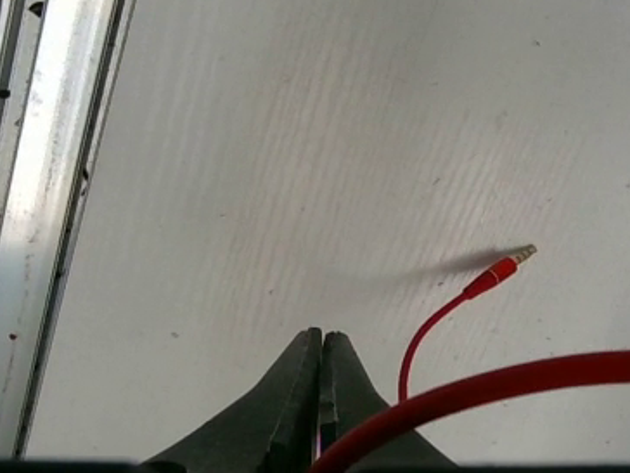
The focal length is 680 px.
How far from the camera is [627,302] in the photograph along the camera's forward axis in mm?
285

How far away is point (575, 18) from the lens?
24.3 centimetres

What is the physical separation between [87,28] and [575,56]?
16.9 cm

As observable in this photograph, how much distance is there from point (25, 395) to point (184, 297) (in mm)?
68

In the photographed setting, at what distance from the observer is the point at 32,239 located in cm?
23.2

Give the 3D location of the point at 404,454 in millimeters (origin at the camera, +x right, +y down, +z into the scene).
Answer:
(11, 26, 80)

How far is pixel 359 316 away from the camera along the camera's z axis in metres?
0.262

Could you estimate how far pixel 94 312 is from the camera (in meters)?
0.242

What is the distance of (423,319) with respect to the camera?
268 mm

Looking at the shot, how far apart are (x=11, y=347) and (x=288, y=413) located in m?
0.178

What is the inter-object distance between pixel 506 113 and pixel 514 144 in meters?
0.013

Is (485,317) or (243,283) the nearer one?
(243,283)

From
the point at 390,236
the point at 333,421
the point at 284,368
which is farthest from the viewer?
the point at 390,236

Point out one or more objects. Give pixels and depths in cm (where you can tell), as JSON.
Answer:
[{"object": "cable", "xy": [627, 371]}, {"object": "plug", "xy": [506, 267], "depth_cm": 26.6}, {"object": "metal rail", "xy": [57, 106], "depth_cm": 22.1}]

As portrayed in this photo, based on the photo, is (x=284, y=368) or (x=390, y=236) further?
(x=390, y=236)

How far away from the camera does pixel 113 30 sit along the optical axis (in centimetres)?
21.9

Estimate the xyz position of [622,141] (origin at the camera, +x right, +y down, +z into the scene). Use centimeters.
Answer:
(12.1, -3.7, 26.1)

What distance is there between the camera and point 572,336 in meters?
0.284
